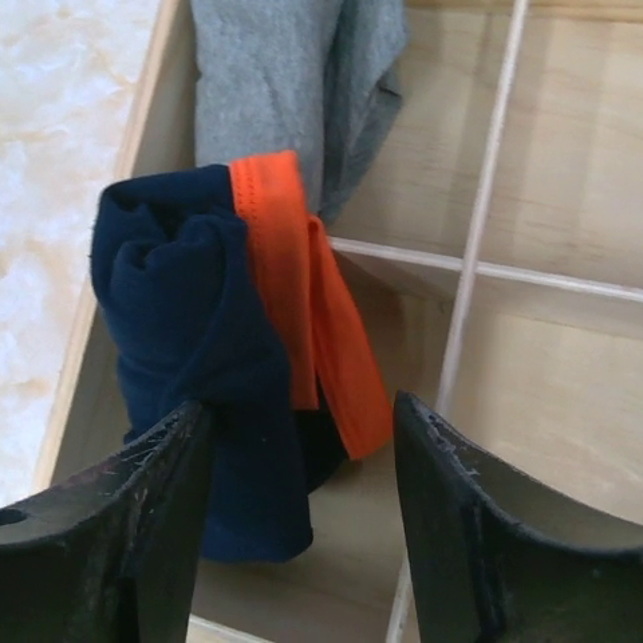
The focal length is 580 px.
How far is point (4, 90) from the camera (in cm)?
26.0
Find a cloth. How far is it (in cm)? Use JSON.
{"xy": [298, 83], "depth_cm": 16.5}
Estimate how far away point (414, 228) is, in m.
0.208
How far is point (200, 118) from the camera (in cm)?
19.2
